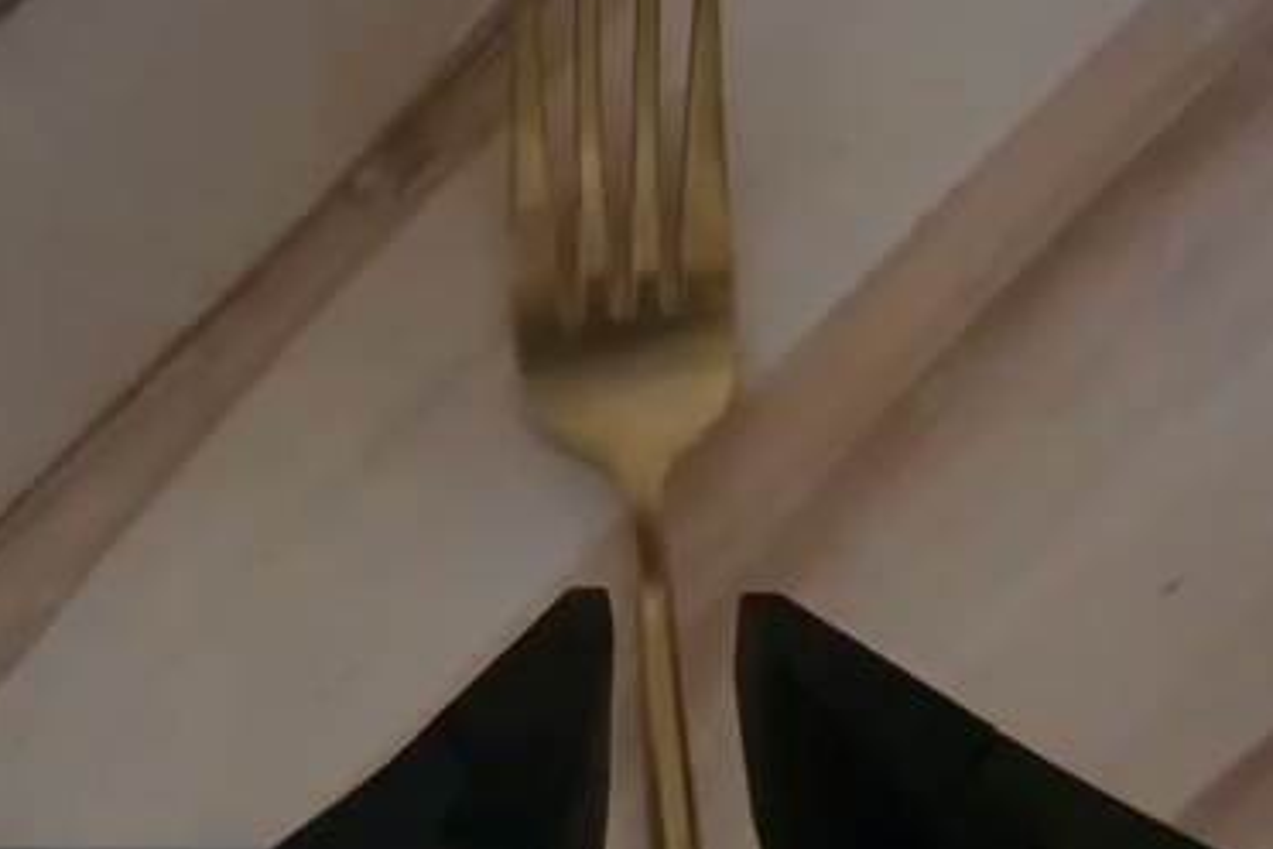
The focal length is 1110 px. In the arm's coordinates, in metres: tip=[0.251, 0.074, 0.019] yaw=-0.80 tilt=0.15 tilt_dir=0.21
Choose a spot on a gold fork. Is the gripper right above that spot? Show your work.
Gold fork: pixel (624, 347)
Going straight down, the gripper lands at: (650, 555)
Gap right in the image ~ -0.004 m
Gap up in the image ~ 0.028 m
Image right, in the arm's axes = (cos(yaw), sin(yaw)) = (cos(-0.80), sin(-0.80)) = (0.697, -0.717)
Image up, in the arm's axes = (-sin(yaw), cos(yaw)) = (0.717, 0.697)
Move = gap right * image right + gap up * image up = -0.004 * (0.697, -0.717) + 0.028 * (0.717, 0.697) = (0.017, 0.022) m
New position = tip + move = (0.251, 0.074) + (0.017, 0.022) = (0.268, 0.096) m
Distance to move = sqrt(0.017**2 + 0.022**2) = 0.028 m
Lined up (within 0.02 m)? 0.028 >= 0.02, so no
